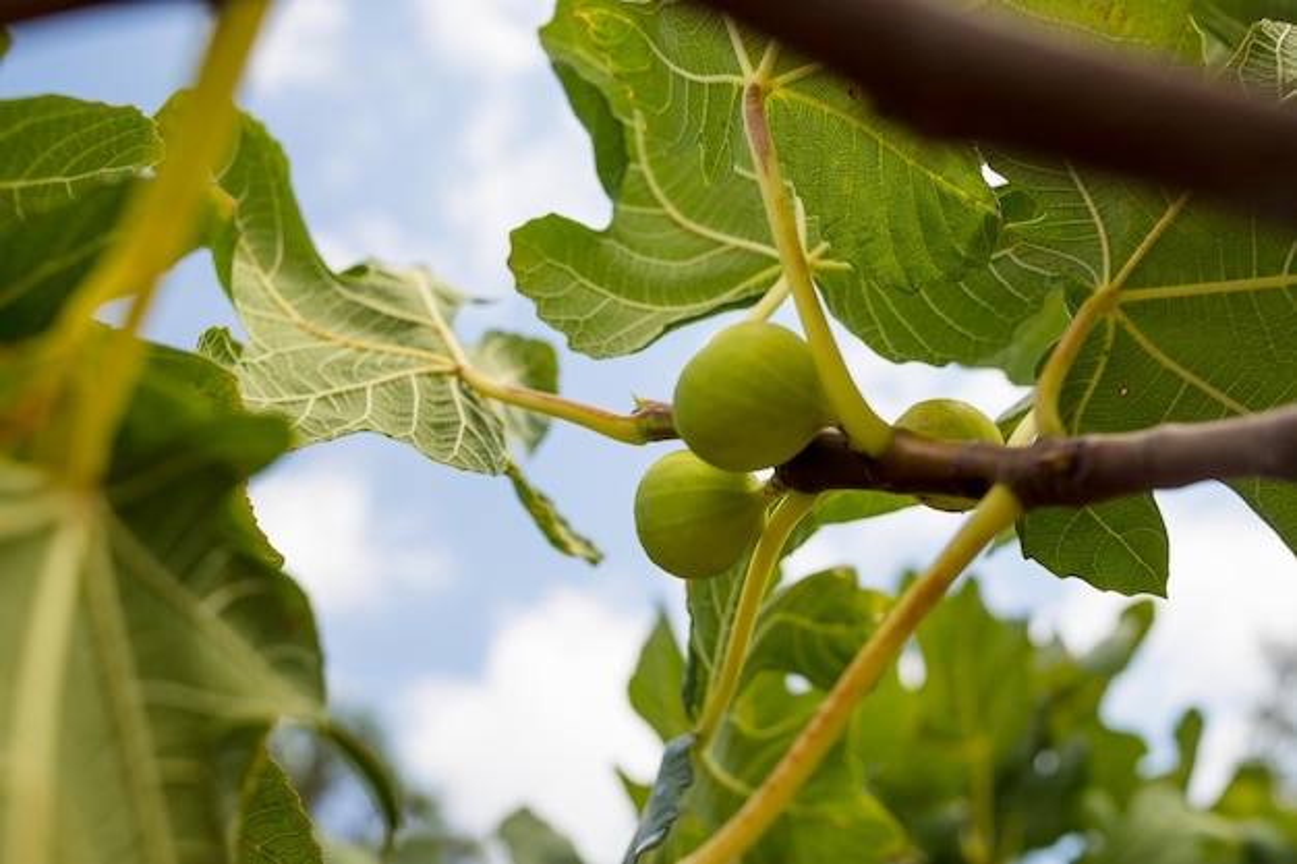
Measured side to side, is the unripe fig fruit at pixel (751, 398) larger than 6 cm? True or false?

False

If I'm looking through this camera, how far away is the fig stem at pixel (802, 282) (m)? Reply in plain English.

The fig stem at pixel (802, 282) sits 0.366 m from the camera.

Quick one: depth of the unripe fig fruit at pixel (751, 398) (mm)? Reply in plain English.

The estimated depth of the unripe fig fruit at pixel (751, 398) from the camera is 357 mm.

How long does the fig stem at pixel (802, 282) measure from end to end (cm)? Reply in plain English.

The longest side of the fig stem at pixel (802, 282) is approximately 6.4 cm.

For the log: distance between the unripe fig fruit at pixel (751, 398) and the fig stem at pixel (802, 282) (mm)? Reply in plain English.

The 3D distance between the unripe fig fruit at pixel (751, 398) and the fig stem at pixel (802, 282) comes to 24 mm.

